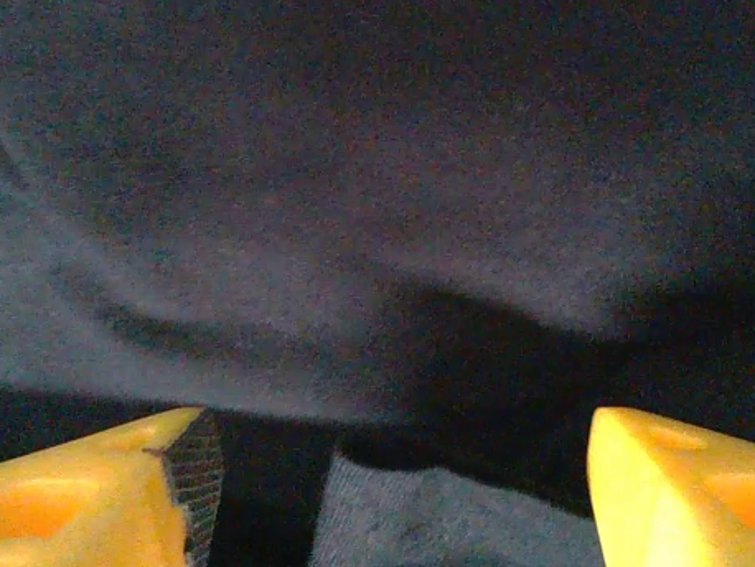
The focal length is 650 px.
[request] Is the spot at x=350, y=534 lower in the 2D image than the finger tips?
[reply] yes
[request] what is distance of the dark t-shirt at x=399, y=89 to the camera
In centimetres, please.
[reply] about 8.6 centimeters
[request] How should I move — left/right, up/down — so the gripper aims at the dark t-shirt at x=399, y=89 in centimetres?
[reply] 0.0 centimeters to the left; 4.7 centimeters up
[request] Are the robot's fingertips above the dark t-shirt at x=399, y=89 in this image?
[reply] no
